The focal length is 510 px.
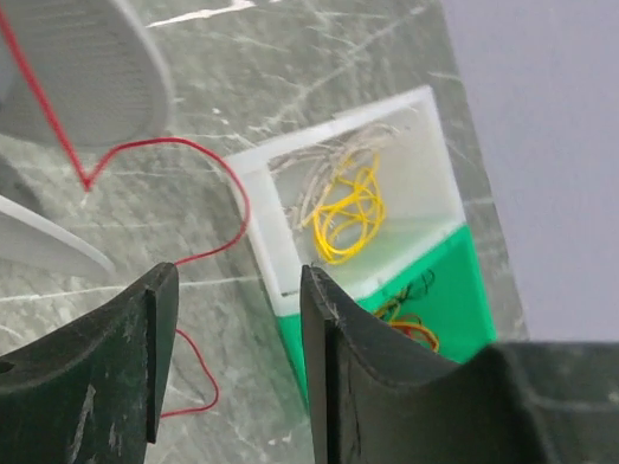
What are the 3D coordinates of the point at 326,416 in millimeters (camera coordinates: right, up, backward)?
(3, -34, -98)

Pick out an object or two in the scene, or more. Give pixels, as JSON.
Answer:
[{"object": "loose red cable", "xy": [103, 162]}]

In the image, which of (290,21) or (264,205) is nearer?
(264,205)

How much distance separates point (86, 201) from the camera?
11.99 inches

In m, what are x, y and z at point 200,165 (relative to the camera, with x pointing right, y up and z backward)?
(-0.079, 0.048, -0.362)

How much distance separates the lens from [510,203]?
25.00 inches

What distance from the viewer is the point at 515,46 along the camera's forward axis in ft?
1.83

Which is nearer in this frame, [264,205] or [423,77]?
[264,205]

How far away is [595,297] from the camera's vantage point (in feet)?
2.02

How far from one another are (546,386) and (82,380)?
0.192 ft

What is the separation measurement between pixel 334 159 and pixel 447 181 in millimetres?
97

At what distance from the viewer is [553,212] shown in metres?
0.61

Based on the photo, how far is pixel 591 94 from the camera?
533 millimetres

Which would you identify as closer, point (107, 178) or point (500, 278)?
point (107, 178)

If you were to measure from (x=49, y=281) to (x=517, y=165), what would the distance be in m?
0.52

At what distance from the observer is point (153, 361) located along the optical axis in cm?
11.3

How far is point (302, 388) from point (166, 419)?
107 mm

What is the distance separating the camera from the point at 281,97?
1.363 ft
